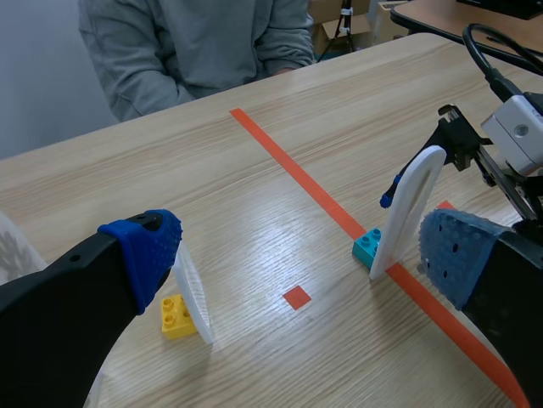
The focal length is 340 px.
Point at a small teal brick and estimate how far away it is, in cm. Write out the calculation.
Position in the image: (369, 246)
Edge pixels: (360, 261), (371, 229)
Apparent size = √((371 - 360)² + (261 - 229)²) = 34 px
True size ≈ 3.5 cm
Distance = focal length · true size / apparent size = 340 · 3.5 / 34 = 35.0 cm
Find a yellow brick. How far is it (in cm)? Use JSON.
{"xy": [179, 317], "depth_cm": 28.8}
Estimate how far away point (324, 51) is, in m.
2.02
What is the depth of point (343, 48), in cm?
200.1
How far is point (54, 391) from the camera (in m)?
0.07
